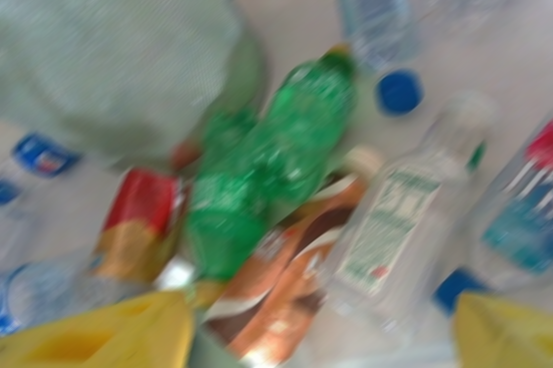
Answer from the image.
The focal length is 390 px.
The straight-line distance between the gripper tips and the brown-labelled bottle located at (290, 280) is 15cm.
